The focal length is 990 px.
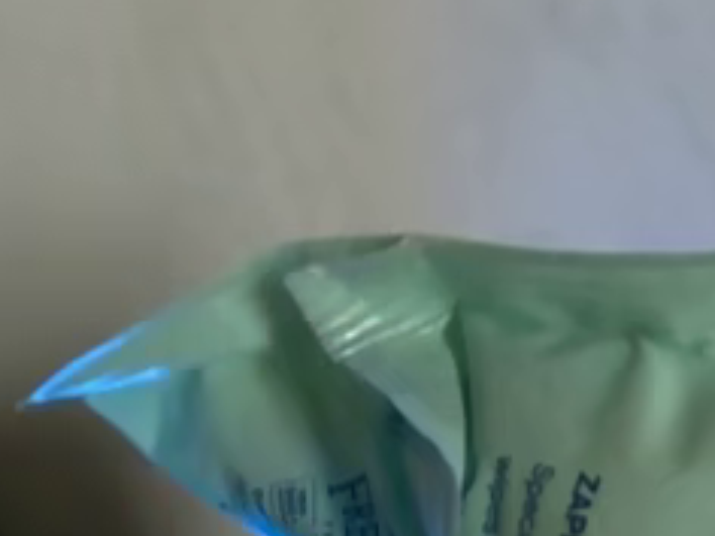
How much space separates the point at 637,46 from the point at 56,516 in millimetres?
164

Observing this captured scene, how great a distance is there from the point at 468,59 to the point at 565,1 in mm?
21

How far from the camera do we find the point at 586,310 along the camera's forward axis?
0.290 ft

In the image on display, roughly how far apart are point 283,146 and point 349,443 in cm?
11.3

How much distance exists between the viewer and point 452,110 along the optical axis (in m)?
0.189

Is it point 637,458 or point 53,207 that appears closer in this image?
point 637,458

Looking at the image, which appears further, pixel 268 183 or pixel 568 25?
pixel 268 183

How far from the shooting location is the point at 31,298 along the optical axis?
223mm

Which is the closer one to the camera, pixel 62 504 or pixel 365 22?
pixel 365 22

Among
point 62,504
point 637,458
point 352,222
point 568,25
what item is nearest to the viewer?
point 637,458

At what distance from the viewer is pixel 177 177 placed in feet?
0.682

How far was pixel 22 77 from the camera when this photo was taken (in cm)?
21.1

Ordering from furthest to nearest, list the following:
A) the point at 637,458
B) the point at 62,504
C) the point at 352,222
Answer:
the point at 62,504 → the point at 352,222 → the point at 637,458

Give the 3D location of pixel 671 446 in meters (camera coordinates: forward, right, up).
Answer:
(0.078, 0.026, -0.015)

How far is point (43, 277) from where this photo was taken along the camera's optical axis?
0.221m

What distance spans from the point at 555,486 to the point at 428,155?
0.399 ft

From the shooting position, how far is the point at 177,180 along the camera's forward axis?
20.8 cm

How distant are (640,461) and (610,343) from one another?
0.012 meters

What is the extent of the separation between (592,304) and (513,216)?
0.340 feet

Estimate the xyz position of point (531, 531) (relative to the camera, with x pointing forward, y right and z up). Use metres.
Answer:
(0.076, 0.014, -0.021)

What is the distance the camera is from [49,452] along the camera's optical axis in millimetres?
232

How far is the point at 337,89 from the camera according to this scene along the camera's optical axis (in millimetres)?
194

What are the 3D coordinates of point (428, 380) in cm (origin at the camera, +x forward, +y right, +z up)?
(9.0, 0.7, -1.0)
